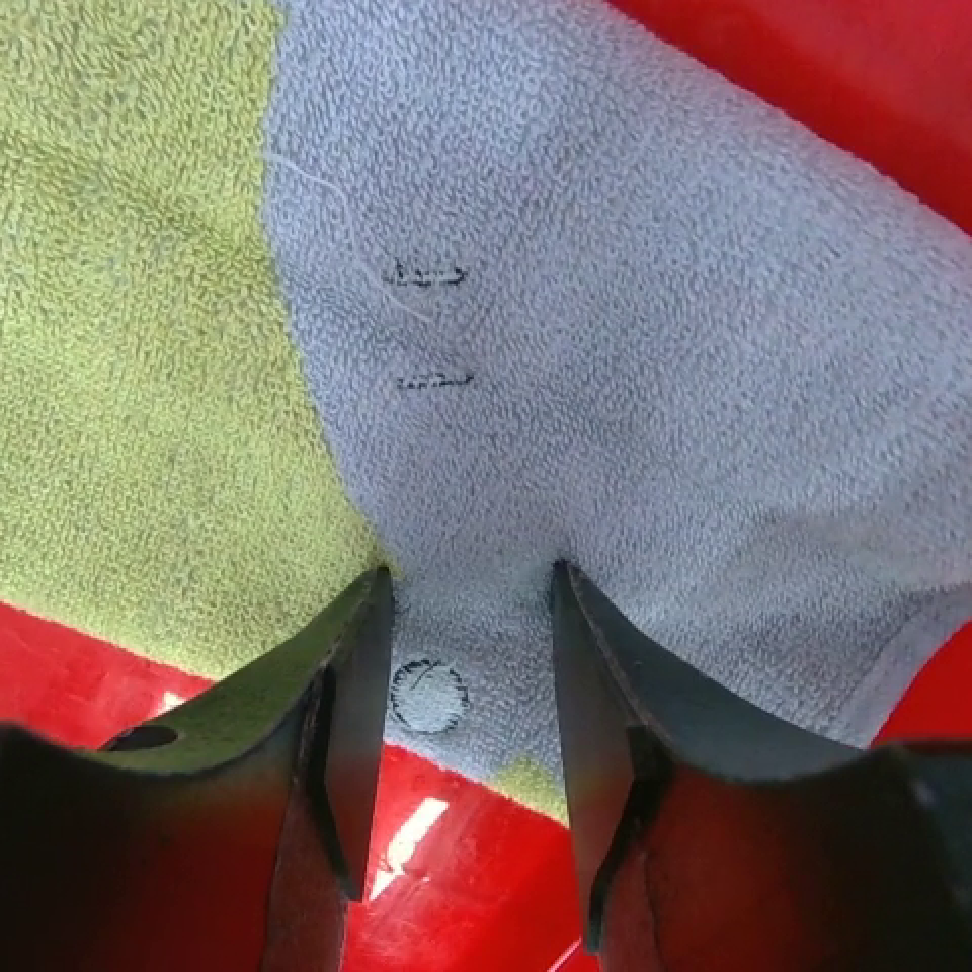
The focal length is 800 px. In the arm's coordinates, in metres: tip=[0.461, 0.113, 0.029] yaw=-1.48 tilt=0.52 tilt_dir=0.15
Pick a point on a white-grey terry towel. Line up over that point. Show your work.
White-grey terry towel: pixel (669, 345)
Going straight down, the gripper lands at: (468, 588)
Gap right in the picture: about 0.032 m
Gap up in the picture: about 0.047 m
Picture right, in the arm's axes = (cos(yaw), sin(yaw)) = (cos(-1.48), sin(-1.48)) = (0.091, -0.996)
Picture up, in the arm's axes = (-sin(yaw), cos(yaw)) = (0.996, 0.091)
Move = gap right * picture right + gap up * picture up = 0.032 * (0.091, -0.996) + 0.047 * (0.996, 0.091) = (0.050, -0.028) m
Goal = tip + move = (0.461, 0.113) + (0.050, -0.028) = (0.511, 0.085) m
Distance to move = sqrt(0.050^2 + (-0.028)^2) = 0.057 m
Already lined up (within 0.02 m)? 0.057 >= 0.02, so no
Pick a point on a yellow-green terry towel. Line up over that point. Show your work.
Yellow-green terry towel: pixel (41, 304)
Going straight down, the gripper lands at: (468, 588)
Gap right in the picture: about -0.069 m
Gap up in the picture: about 0.054 m
Picture right, in the arm's axes = (cos(yaw), sin(yaw)) = (cos(-1.48), sin(-1.48)) = (0.091, -0.996)
Picture up, in the arm's axes = (-sin(yaw), cos(yaw)) = (0.996, 0.091)
Move = gap right * picture right + gap up * picture up = -0.069 * (0.091, -0.996) + 0.054 * (0.996, 0.091) = (0.048, 0.074) m
Goal = tip + move = (0.461, 0.113) + (0.048, 0.074) = (0.509, 0.187) m
Distance to move = sqrt(0.048^2 + 0.074^2) = 0.088 m
Already lined up (within 0.02 m)? 0.088 >= 0.02, so no
